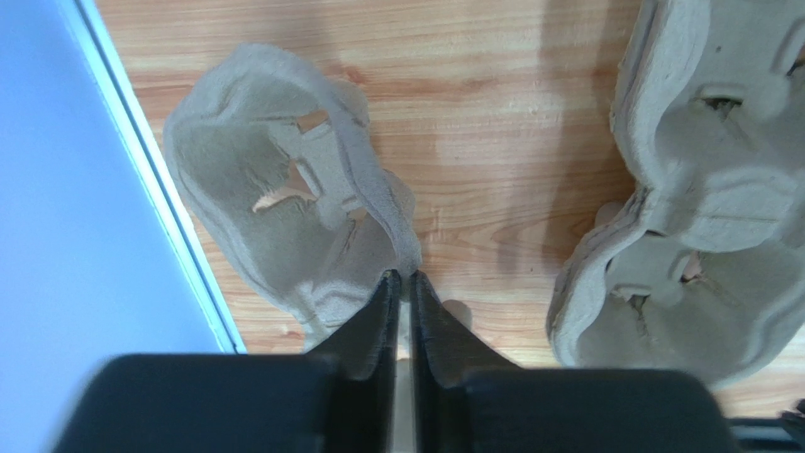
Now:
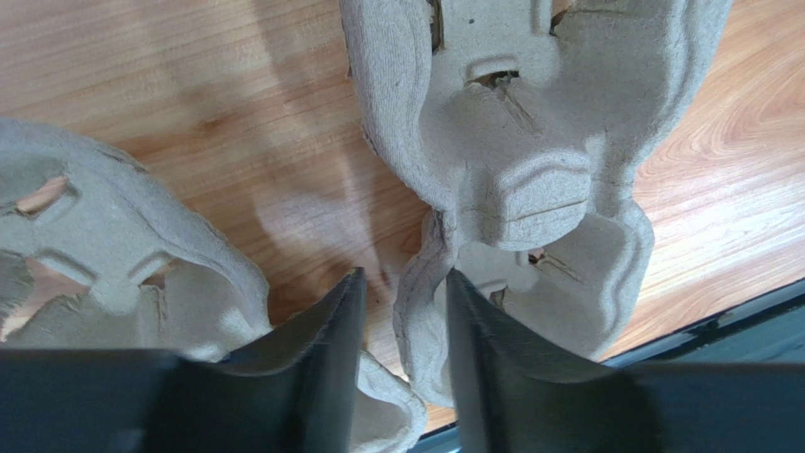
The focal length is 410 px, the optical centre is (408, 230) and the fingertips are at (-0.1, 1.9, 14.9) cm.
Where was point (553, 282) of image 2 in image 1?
[698, 305]
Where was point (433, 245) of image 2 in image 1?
[626, 218]
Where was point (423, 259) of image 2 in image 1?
[613, 227]
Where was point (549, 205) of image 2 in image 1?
[745, 213]
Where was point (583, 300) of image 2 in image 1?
[728, 327]
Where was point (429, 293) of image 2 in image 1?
[608, 256]
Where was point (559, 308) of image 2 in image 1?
[696, 330]
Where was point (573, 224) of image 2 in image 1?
[757, 240]
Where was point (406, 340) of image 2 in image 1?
[568, 293]
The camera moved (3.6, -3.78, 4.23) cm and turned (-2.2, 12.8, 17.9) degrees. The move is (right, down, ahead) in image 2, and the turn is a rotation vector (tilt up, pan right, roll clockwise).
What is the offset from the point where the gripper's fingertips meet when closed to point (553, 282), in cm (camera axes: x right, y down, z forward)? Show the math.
Same point in image 1: (698, 305)
Lens distortion: small
With the camera's turn undone = (698, 305) rotated by (2.2, -12.8, -17.9) degrees = (583, 213)
Disparity in y = 213 - 282 = -69 px
Pixels from centre = 213 - 230 = -17 px
Depth = (focal length · move down - pixels from centre · move ahead) / disparity = (410 · (-3.78) - (-17) · 4.23) / (-69) = (-1549.8 - (-71.91)) / (-69) = -1477.89 / (-69) = 21.4 cm
Right of the camera = (x - centre x) · depth / focal length = (553 - 408) · 21.4 / 410 = 7.6 cm
Down from the camera = (y - centre y) · depth / focal length = (282 - 230) · 21.4 / 410 = 2.7 cm
Offset = (right, down, depth) - fingertips = (7.6, 2.7, 21.4) - (-0.1, 1.9, 14.9) = (7.7, 0.8, 6.5) cm
Between the fingers? no
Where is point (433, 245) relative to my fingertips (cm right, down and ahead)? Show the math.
Same point in image 1: (626, 218)
Lens distortion: small
With the camera's turn undone = (626, 218) rotated by (2.2, -12.8, -17.9) degrees = (506, 156)
Disparity in y = 156 - 245 = -89 px
Pixels from centre = 156 - 230 = -74 px
Depth = (focal length · move down - pixels from centre · move ahead) / disparity = (410 · (-3.78) - (-74) · 4.23) / (-89) = (-1549.8 - (-313.02)) / (-89) = -1236.78 / (-89) = 13.9 cm
Right of the camera = (x - centre x) · depth / focal length = (433 - 408) · 13.9 / 410 = 0.8 cm
Down from the camera = (y - centre y) · depth / focal length = (245 - 230) · 13.9 / 410 = 0.5 cm
Offset = (right, down, depth) - fingertips = (0.8, 0.5, 13.9) - (-0.1, 1.9, 14.9) = (0.9, -1.4, -1.0) cm
Between the fingers? maybe
